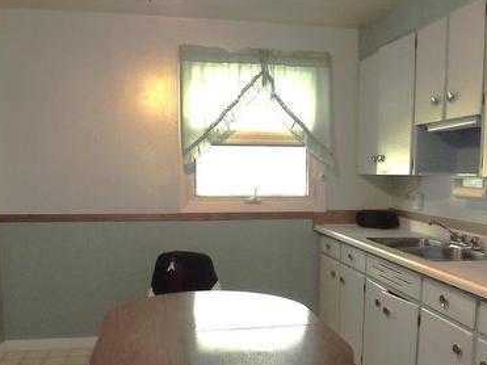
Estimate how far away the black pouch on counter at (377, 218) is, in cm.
367.8
